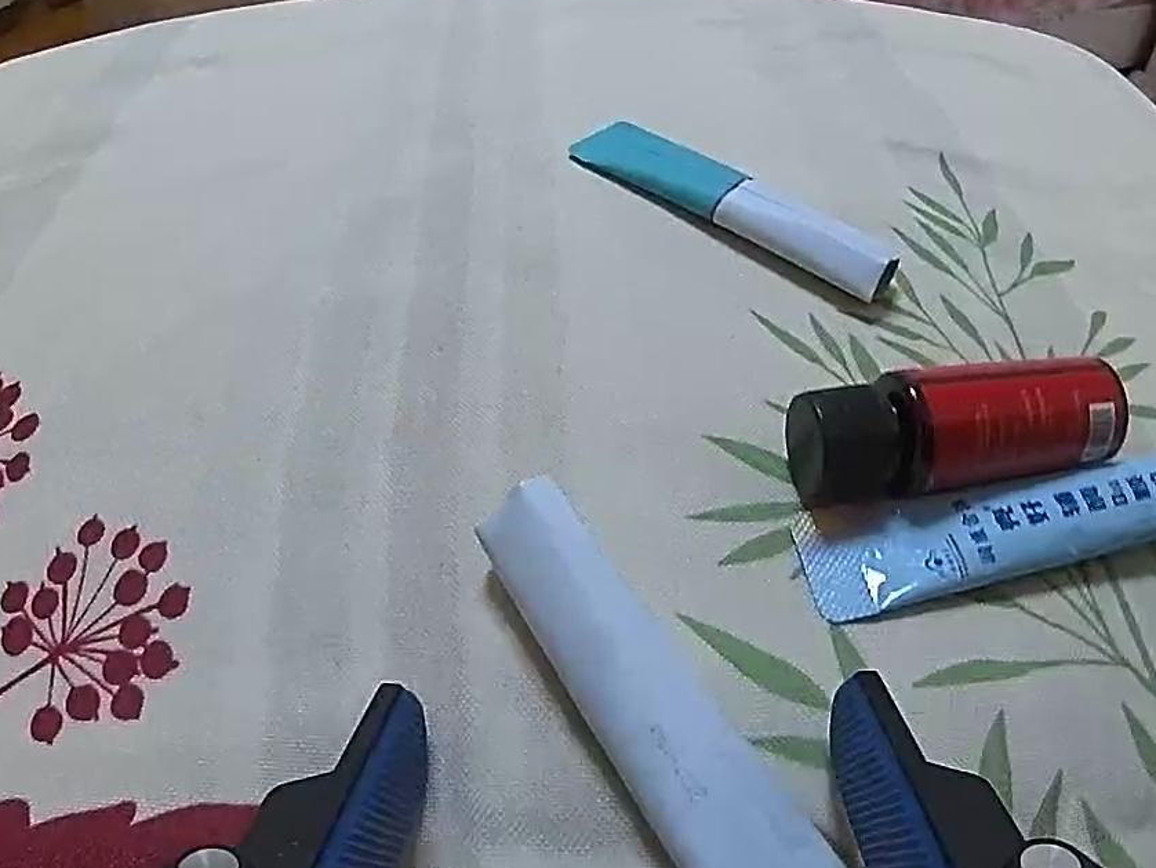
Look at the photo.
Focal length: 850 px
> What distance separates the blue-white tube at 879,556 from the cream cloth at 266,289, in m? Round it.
about 0.15 metres
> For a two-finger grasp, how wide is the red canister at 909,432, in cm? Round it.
about 2 centimetres
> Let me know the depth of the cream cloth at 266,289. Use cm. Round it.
about 18 centimetres
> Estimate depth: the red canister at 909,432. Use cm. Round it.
about 14 centimetres
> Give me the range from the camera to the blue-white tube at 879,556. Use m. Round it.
about 0.15 metres
